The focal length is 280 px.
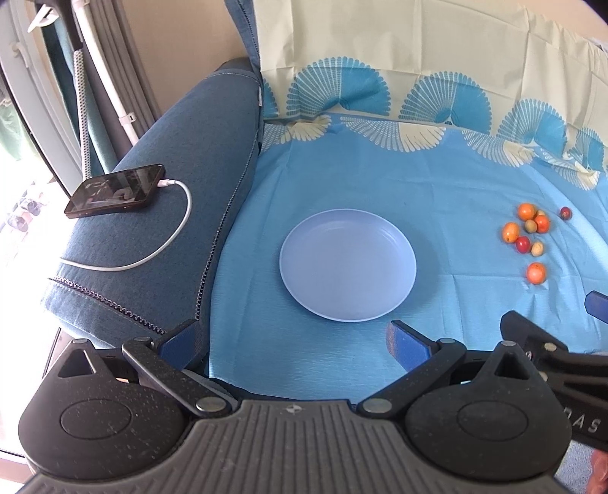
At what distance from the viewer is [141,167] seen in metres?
0.34

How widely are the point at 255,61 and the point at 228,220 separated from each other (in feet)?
1.51

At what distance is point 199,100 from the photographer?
0.50 m

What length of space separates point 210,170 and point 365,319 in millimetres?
314

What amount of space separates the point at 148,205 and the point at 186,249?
0.08 metres

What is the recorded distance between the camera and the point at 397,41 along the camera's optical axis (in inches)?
19.38

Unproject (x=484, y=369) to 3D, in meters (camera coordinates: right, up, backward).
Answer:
(0.058, -0.036, -0.068)

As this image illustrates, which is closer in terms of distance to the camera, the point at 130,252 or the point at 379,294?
the point at 130,252

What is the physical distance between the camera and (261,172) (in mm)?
579

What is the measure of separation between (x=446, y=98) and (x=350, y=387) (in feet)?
2.25

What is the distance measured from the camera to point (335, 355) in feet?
1.11

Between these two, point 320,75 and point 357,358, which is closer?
point 357,358

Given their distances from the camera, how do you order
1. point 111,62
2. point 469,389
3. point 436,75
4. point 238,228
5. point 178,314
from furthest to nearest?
point 111,62 > point 436,75 > point 238,228 > point 178,314 > point 469,389

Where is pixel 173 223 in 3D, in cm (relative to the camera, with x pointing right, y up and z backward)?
(-14.8, 3.7, -31.7)

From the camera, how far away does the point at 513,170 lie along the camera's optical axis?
52.1 centimetres

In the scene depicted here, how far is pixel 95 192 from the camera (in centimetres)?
31.9

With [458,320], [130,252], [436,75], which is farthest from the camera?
[436,75]

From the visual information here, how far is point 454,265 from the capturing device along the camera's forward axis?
0.40 m

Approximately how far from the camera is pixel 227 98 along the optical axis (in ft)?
1.72

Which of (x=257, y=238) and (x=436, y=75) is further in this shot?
(x=436, y=75)

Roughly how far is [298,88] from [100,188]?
49.9 cm

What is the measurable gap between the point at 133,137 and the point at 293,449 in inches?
35.33

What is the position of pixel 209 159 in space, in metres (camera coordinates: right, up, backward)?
(-0.139, 0.151, -0.419)
